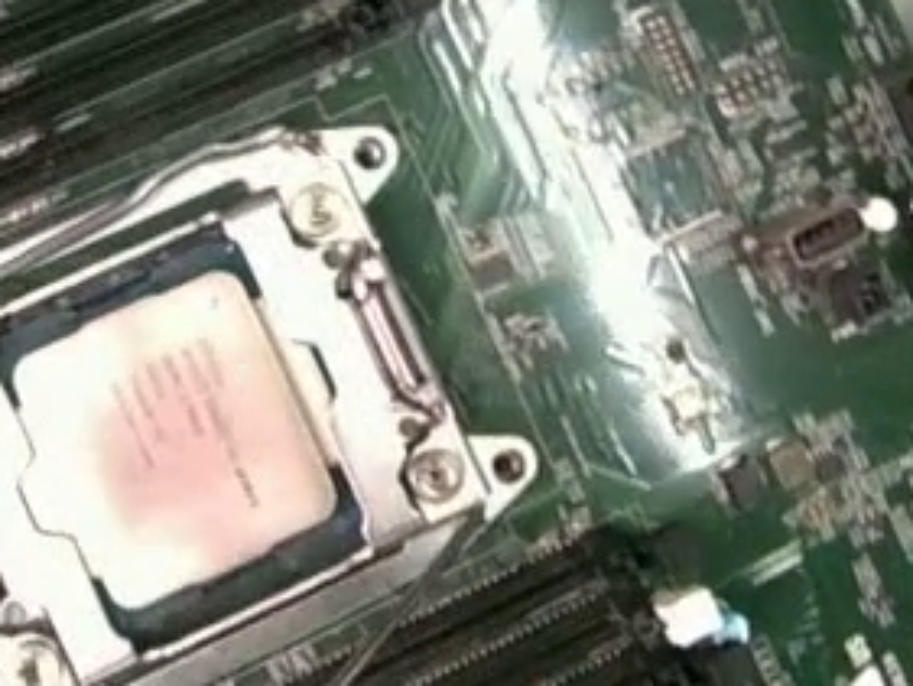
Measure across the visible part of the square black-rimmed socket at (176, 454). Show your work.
Actual size ≈ 7.6 cm
Edges: (66, 221), (271, 653)
Size in pixels = sqrt((271 - 66)^2 + (653 - 221)^2) = 478 px
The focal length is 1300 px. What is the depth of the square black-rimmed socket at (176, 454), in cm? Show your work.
Depth = focal length * actual size / size in pixels = 1300 * 7.6 / 478 = 20.7 cm
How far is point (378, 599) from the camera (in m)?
0.208
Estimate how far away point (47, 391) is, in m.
0.197
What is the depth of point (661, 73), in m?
0.219
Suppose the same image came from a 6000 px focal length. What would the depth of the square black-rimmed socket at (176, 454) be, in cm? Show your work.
Depth = focal length * actual size / size in pixels = 6000 * 7.6 / 478 = 95.4 cm
